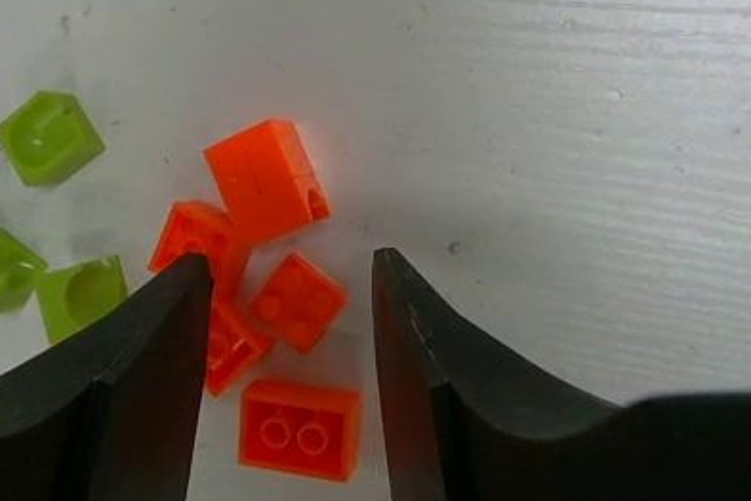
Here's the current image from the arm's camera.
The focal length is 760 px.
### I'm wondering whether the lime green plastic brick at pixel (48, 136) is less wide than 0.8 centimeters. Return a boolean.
False

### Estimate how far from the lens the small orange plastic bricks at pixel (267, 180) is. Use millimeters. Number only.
150

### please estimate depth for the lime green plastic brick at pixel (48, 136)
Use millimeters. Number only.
169

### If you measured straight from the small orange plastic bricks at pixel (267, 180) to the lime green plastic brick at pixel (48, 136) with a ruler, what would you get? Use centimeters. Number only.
5.5

